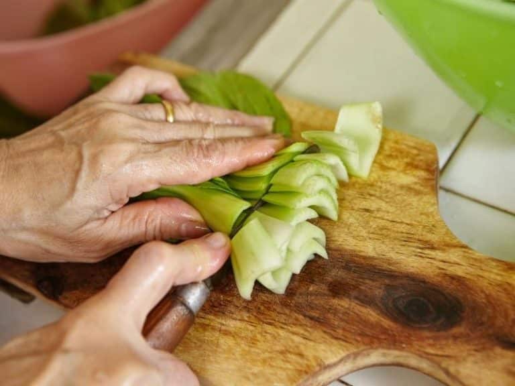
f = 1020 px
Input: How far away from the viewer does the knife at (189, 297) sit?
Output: 62.2cm
